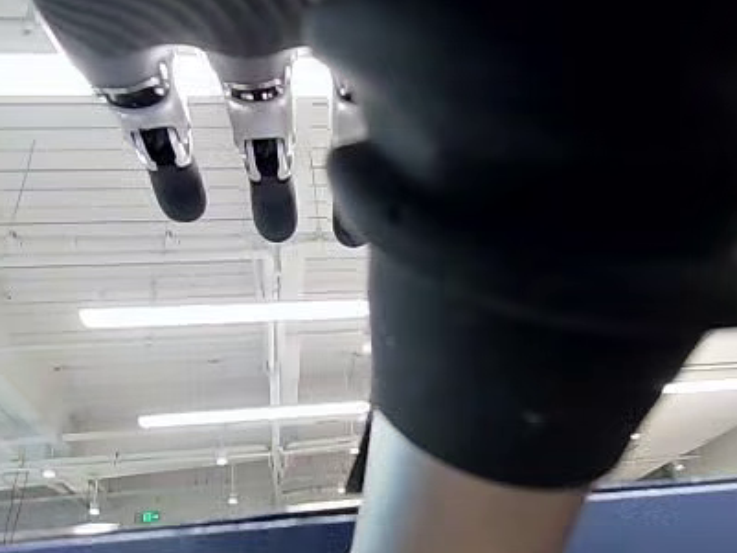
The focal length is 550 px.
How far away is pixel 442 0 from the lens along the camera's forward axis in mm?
51

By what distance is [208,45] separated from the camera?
102mm

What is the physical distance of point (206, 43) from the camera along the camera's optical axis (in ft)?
0.331

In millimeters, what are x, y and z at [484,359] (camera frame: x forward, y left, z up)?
(62, -13, -9)

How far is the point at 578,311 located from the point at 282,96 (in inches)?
4.98

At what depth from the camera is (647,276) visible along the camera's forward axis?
0.174 feet

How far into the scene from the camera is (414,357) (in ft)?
0.217

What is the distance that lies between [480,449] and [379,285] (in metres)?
0.023

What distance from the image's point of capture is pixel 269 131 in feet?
0.590

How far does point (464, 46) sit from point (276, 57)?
69 millimetres

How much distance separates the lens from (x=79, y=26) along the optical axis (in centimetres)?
9.0

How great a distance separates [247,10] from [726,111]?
67mm

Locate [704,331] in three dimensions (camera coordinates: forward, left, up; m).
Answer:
(0.058, -0.034, -0.006)

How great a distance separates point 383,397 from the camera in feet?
0.240

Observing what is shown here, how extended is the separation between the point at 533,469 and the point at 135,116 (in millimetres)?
134

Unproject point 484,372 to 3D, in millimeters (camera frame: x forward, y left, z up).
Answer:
(62, -13, -11)

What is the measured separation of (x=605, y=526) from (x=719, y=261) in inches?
5.78

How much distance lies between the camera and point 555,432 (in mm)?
63
